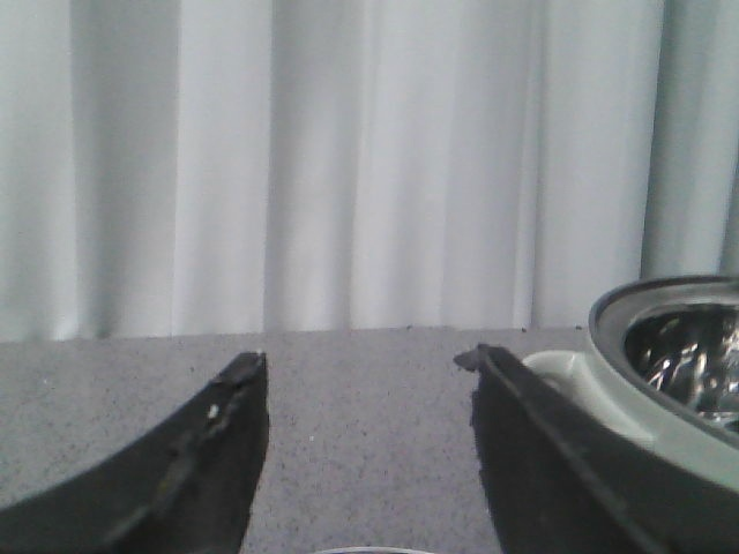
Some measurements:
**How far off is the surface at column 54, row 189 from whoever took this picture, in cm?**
Relative to the camera, the surface at column 54, row 189 sits at a depth of 57.3 centimeters.

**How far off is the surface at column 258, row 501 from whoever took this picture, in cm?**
Relative to the camera, the surface at column 258, row 501 sits at a depth of 36.4 centimeters.

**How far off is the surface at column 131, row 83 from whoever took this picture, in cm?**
Relative to the camera, the surface at column 131, row 83 sits at a depth of 56.5 centimeters.

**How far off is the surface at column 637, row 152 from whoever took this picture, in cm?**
Relative to the camera, the surface at column 637, row 152 sits at a depth of 62.3 centimeters.

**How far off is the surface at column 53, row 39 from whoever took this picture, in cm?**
Relative to the camera, the surface at column 53, row 39 sits at a depth of 53.2 centimeters.

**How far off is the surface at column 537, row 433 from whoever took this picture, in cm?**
Relative to the camera, the surface at column 537, row 433 sits at a depth of 8.1 centimeters.

